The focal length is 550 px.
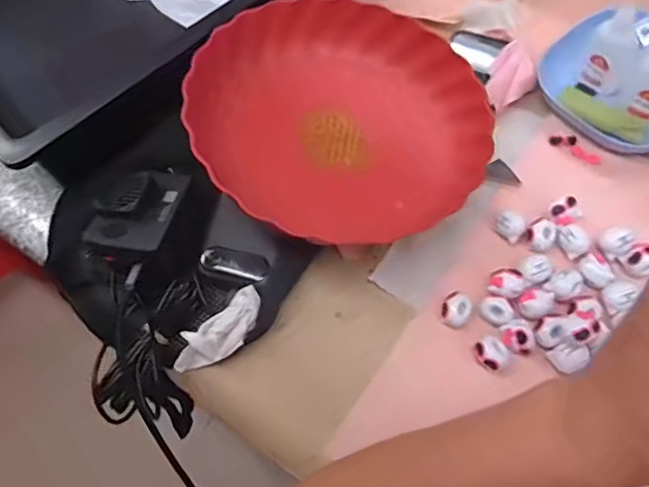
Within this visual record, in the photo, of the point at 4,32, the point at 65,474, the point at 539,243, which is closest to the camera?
the point at 539,243

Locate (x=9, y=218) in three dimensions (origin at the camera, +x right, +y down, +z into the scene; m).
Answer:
(-0.303, -0.024, 0.534)

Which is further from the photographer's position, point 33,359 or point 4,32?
point 33,359

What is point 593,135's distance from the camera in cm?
47.2

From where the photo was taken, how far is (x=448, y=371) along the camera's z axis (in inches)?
16.30

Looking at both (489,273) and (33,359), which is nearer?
(489,273)

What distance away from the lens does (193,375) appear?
441 mm

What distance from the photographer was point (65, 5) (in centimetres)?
59.3

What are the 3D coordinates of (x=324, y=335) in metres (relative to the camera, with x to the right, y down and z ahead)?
(0.000, 0.073, 0.439)

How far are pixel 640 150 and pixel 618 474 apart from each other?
0.332 m

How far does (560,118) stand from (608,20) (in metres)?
0.084

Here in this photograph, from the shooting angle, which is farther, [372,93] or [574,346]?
[372,93]

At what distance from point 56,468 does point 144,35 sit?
38.30 inches

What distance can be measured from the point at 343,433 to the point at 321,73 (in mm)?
308

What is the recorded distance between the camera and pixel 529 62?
19.56 inches

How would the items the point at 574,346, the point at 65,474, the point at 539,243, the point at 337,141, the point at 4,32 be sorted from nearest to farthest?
1. the point at 574,346
2. the point at 539,243
3. the point at 337,141
4. the point at 4,32
5. the point at 65,474

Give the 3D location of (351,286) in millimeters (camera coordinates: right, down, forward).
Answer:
(22, 36, 457)

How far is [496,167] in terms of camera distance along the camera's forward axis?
1.547 feet

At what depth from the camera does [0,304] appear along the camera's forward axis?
47.77 inches

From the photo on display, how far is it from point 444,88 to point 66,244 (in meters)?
0.355

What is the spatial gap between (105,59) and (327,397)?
41.0 cm

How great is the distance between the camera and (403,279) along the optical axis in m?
0.453

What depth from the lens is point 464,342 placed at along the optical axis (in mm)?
423
